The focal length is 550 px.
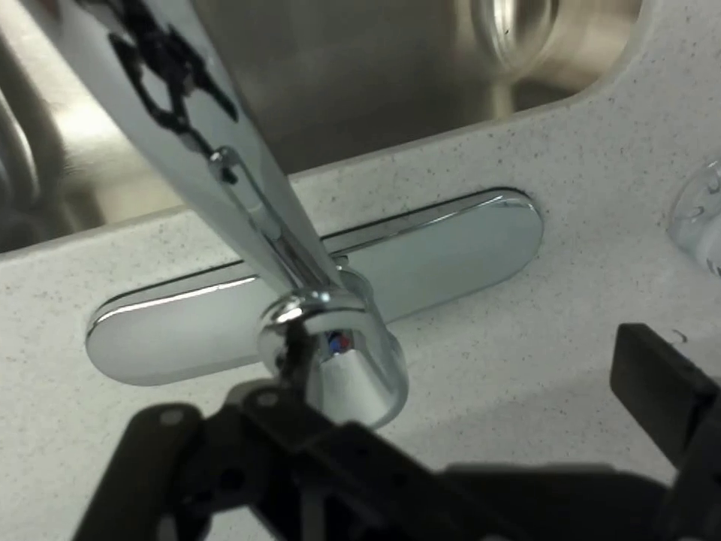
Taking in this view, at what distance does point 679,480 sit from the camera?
0.277ft

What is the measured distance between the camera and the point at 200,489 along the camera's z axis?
0.109 metres

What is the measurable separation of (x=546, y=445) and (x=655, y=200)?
0.169 meters

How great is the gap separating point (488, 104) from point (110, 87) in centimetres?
32.6

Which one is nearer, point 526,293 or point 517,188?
point 517,188

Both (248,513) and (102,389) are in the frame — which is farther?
(248,513)

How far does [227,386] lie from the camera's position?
13.01 inches

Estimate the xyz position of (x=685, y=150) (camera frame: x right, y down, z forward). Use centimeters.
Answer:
(18.8, -7.0, 32.2)

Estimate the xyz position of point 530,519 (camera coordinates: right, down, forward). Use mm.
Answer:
(26, 38, 85)

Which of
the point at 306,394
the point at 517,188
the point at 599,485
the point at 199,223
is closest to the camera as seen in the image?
the point at 599,485

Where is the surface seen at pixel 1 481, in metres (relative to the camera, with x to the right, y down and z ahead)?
(-0.211, 0.124, 0.322)

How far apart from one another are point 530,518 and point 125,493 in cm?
6.4

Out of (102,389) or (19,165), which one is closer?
(102,389)

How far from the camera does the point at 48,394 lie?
11.76 inches

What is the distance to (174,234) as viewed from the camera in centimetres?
27.0

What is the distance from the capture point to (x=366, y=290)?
28.3 centimetres

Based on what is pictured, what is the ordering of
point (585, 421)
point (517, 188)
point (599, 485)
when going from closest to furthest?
point (599, 485)
point (517, 188)
point (585, 421)

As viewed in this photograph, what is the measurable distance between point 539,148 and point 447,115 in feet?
0.373

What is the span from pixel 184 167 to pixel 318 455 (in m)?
0.073

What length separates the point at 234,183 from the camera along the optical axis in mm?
138

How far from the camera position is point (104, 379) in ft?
0.995

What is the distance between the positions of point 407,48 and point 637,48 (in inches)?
6.39

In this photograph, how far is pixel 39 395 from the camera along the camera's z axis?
0.977ft
